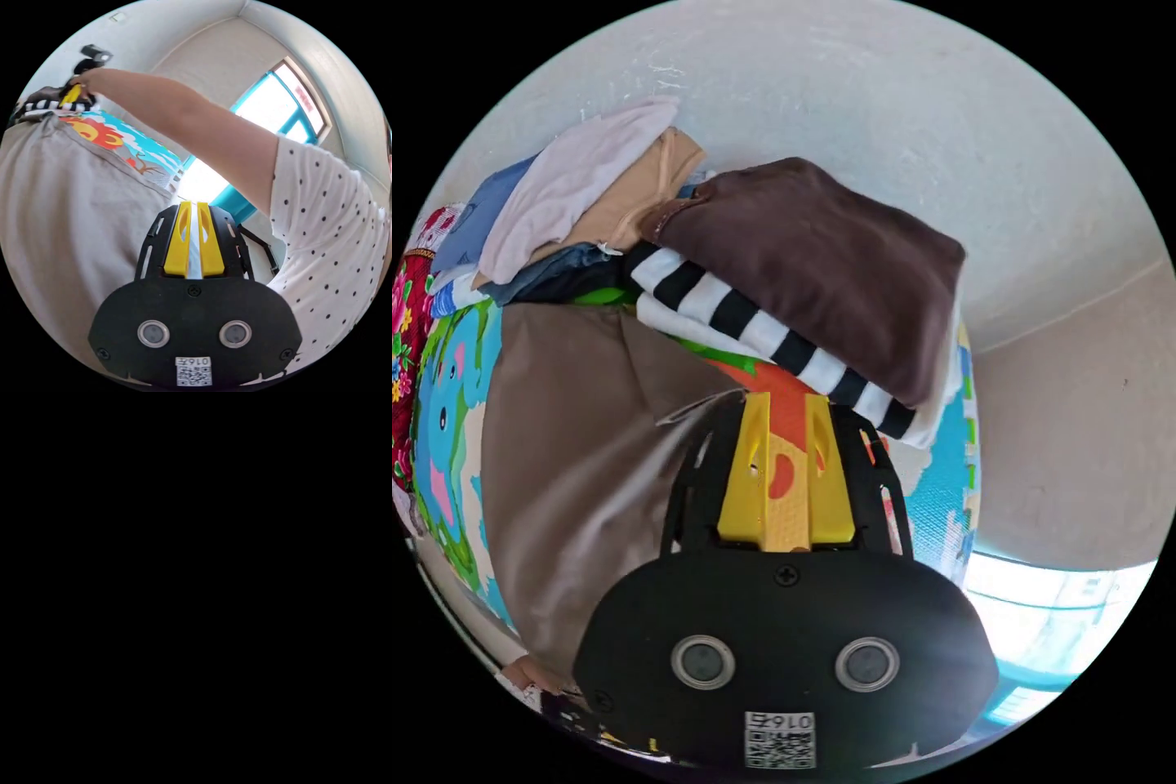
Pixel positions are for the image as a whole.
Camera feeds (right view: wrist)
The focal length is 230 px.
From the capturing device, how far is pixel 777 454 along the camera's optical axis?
29.5cm

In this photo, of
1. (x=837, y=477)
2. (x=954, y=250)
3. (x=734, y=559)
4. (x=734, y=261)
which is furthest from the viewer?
(x=954, y=250)

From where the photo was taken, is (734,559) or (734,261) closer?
(734,559)

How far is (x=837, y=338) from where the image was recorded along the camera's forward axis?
0.239 meters

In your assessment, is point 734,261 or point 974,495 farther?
point 974,495

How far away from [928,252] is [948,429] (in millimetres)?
318

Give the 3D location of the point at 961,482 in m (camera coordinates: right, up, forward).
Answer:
(0.350, -0.167, 0.348)

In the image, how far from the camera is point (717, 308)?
0.781 ft

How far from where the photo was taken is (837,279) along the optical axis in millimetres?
238

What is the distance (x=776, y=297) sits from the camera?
0.233 metres

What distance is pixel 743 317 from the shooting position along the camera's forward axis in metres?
0.244

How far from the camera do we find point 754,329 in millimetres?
247

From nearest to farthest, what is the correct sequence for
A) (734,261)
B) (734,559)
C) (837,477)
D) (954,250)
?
(734,559) → (837,477) → (734,261) → (954,250)

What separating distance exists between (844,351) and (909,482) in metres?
0.250

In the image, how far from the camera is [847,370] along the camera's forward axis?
0.268 metres

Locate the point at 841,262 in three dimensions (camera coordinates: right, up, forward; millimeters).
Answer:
(73, 164, 248)

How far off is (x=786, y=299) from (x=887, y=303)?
0.397ft

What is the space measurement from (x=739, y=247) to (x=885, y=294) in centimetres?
17.8

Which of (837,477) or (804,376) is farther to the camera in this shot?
(804,376)

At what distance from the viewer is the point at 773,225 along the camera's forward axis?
0.785ft

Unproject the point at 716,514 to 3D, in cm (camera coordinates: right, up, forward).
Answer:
(-2.0, -3.6, 6.3)

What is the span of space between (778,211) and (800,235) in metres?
0.057

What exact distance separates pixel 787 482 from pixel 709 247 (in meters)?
0.303
